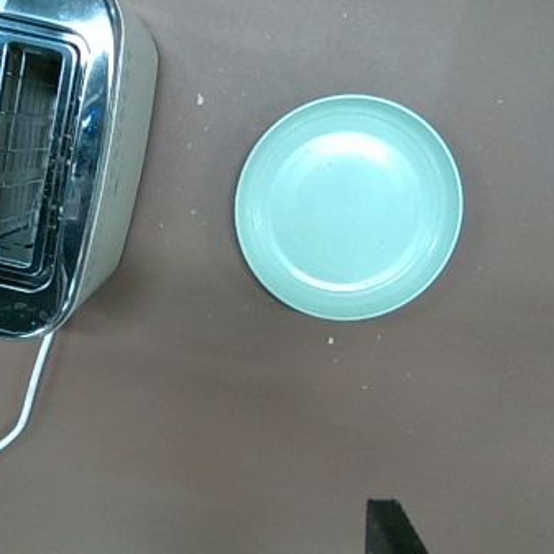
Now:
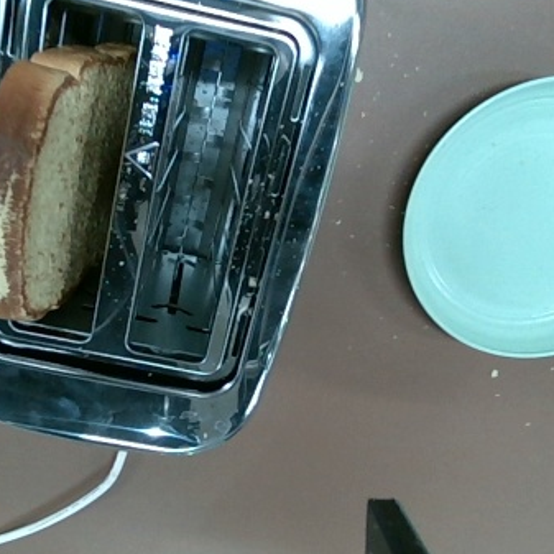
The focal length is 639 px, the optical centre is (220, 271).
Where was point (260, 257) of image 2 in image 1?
[61, 189]
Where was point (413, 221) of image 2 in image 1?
[244, 208]
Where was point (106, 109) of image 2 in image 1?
out of view
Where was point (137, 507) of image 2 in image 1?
[44, 455]
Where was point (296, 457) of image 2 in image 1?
[173, 413]
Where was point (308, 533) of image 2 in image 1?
[188, 485]
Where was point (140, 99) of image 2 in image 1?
out of view
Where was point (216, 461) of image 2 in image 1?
[107, 414]
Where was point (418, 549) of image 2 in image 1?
on the gripper
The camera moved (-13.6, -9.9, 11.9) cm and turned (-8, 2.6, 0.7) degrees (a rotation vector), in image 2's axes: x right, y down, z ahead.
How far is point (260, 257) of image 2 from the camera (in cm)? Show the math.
In image 1: (61, 189)
Lens distortion: small
Without the rotation = (61, 189) rotated by (8, -2.6, -0.7) degrees = (23, 97)
Disparity in x = 23 − 260 = -237 px
Pixels from centre = 23 − 220 = -197 px
Depth = (focal length × move right − pixels from centre × move ahead) ÷ disparity = (639 × (-13.6) − (-197) × 11.9) ÷ (-237) = (-8690.4 − (-2344.3)) ÷ (-237) = -6346.1 ÷ (-237) = 26.8 cm
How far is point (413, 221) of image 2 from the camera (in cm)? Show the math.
In image 1: (244, 208)
Lens distortion: small
Without the rotation = (244, 208) rotated by (8, -2.6, -0.7) degrees = (214, 116)
Disparity in x = 214 − 413 = -199 px
Pixels from centre = 214 − 220 = -6 px
Depth = (focal length × move right − pixels from centre × move ahead) ÷ disparity = (639 × (-13.6) − (-6) × 11.9) ÷ (-199) = (-8690.4 − (-71.4)) ÷ (-199) = -8619 ÷ (-199) = 43.3 cm
